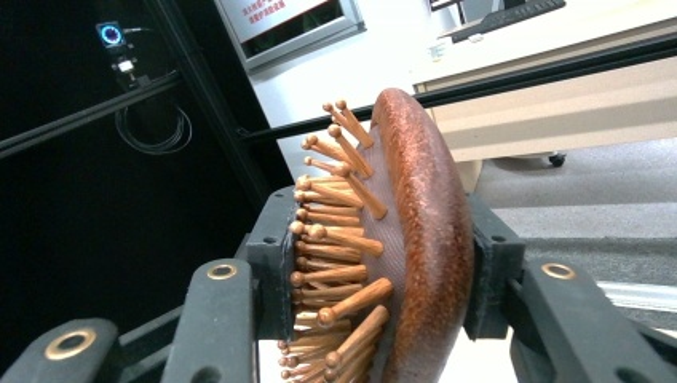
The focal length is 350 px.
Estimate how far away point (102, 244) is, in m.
1.198
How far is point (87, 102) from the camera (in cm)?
114.7
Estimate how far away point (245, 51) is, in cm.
149.1
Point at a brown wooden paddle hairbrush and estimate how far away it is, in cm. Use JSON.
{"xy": [382, 276], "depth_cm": 8.1}
